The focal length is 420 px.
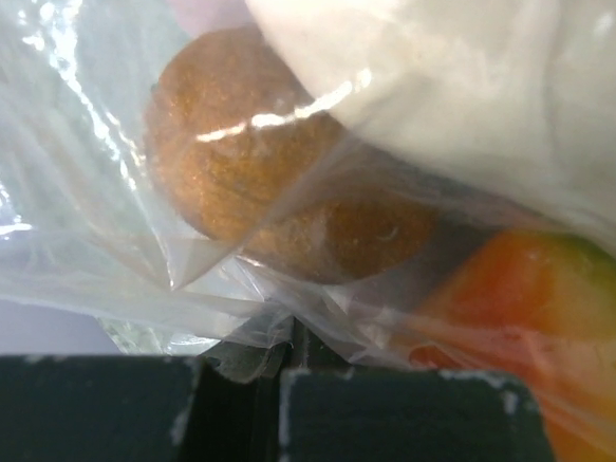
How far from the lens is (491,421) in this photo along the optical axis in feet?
0.099

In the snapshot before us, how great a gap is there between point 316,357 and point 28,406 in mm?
54

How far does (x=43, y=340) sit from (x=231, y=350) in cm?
27.0

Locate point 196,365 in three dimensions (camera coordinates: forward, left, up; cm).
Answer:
(3.5, 1.0, -1.2)

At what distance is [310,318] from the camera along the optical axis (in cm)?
10.5

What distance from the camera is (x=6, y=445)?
0.030 metres

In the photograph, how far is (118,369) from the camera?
0.034 m

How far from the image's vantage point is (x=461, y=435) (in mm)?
30

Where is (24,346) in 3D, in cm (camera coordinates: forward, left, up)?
(28.0, 19.2, -7.8)

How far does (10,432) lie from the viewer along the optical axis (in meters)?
0.030

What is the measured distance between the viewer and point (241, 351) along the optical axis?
0.082 metres

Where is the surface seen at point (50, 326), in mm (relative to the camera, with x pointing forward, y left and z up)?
(291, 181, -67)

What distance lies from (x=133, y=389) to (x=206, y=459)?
0.014 m

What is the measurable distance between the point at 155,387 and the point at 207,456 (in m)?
0.014

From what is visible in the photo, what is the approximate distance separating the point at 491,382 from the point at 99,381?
0.102 feet

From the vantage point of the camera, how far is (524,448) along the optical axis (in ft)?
0.095

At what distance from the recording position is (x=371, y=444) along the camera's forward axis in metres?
0.029
